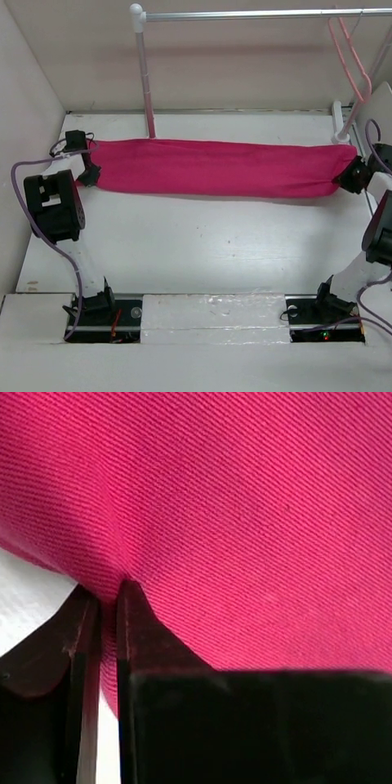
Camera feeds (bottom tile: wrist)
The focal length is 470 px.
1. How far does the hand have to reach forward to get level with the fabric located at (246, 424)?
3.4 centimeters
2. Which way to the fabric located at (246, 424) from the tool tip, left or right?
right
